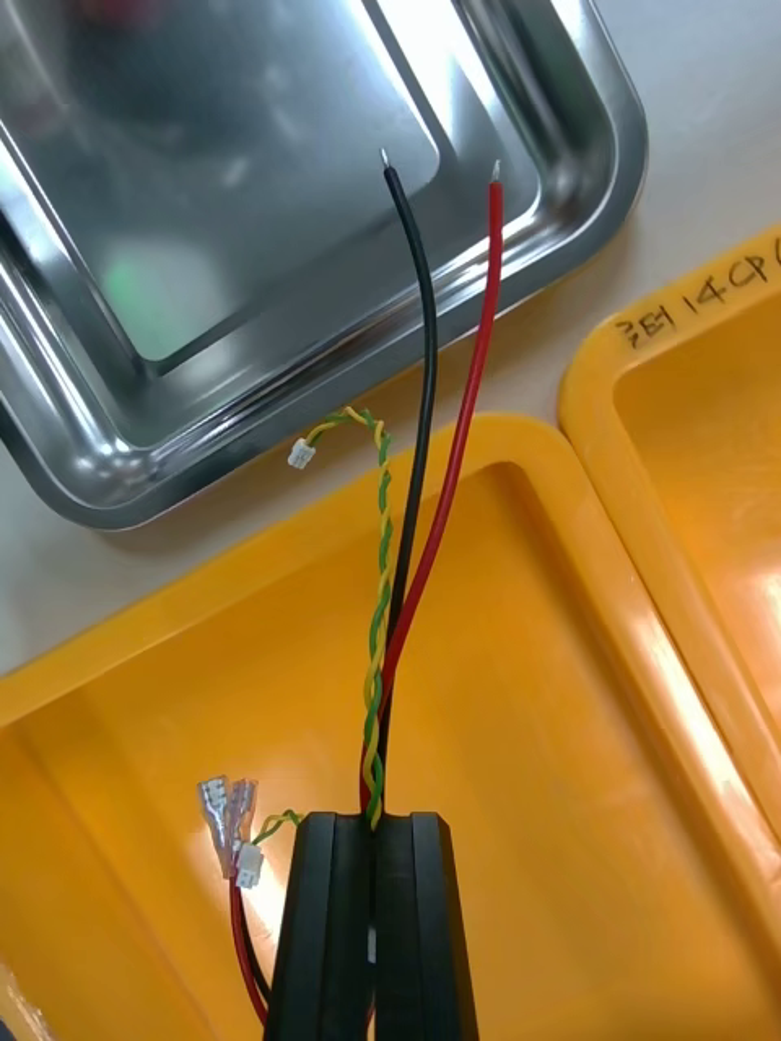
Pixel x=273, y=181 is 0.0 centimetres above the table.
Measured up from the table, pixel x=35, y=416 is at 2.1 centimetres.
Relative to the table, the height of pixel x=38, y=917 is 4.4 centimetres.
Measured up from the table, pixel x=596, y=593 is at 6.5 centimetres.
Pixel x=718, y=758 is 6.5 centimetres above the table.
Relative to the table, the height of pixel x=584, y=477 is 6.7 centimetres.
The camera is 26.0 centimetres above the table.
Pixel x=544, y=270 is 3.0 centimetres above the table.
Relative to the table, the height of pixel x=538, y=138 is 0.0 centimetres.
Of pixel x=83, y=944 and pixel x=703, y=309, pixel x=703, y=309 is higher.
